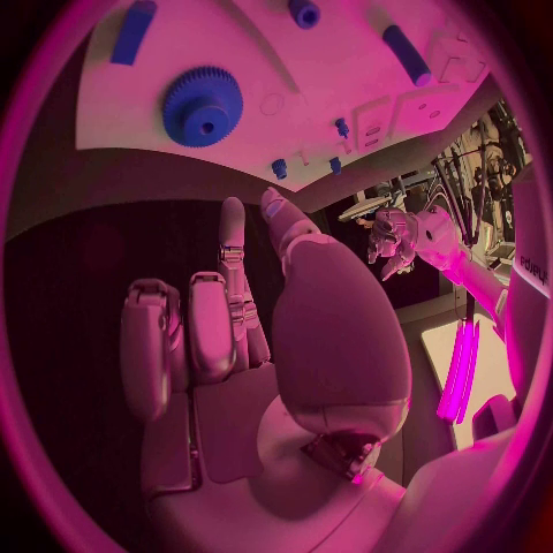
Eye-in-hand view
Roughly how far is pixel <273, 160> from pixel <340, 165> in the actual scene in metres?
0.135
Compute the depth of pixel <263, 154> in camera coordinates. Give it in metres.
0.182
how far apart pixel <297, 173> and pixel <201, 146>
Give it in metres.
0.214
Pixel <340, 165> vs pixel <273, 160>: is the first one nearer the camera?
no
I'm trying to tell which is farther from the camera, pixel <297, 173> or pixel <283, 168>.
pixel <297, 173>
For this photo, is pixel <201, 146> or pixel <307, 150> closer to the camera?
pixel <201, 146>
